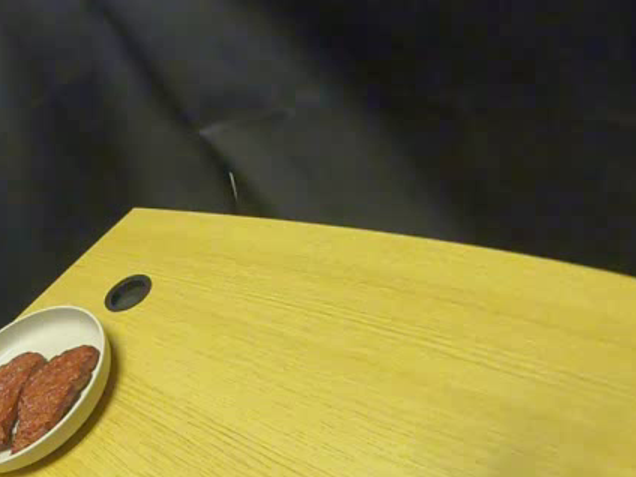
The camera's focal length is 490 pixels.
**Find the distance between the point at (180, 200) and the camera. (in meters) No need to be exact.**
Roughly 0.88 m.

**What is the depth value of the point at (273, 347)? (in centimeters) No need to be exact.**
Roughly 35 cm.

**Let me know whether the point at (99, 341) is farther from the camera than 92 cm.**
No.

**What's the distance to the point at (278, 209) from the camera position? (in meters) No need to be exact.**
Roughly 0.92 m.

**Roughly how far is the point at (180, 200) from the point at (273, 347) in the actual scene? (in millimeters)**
Roughly 593 mm.

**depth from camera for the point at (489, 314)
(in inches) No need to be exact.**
Roughly 13 in.

